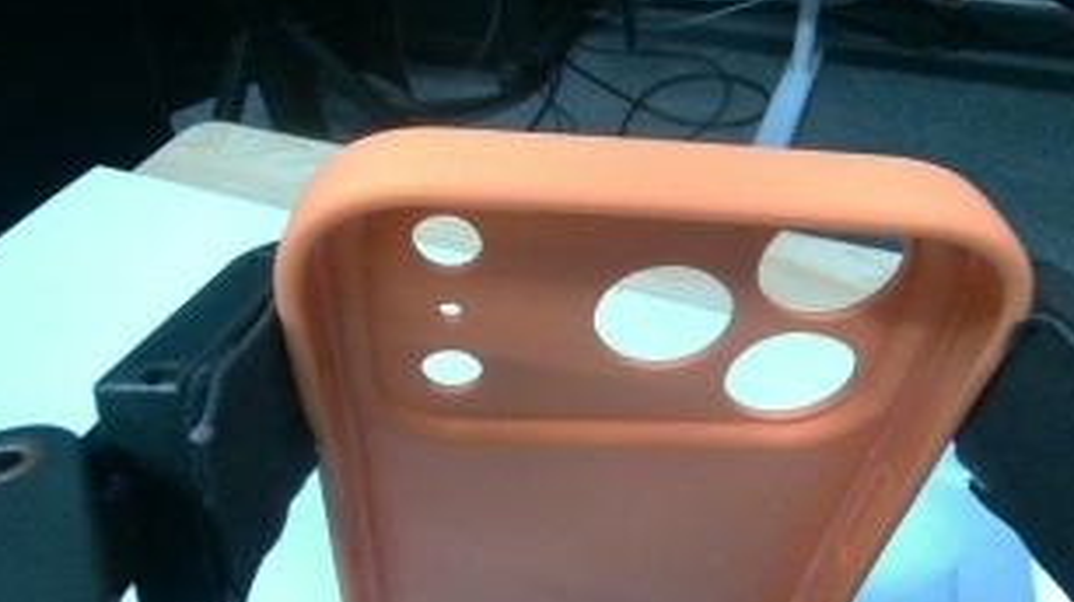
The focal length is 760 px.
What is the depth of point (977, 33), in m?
1.817
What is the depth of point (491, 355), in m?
0.086
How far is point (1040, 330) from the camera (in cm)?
7.4
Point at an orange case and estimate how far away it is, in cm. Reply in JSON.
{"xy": [585, 512], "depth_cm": 9.9}
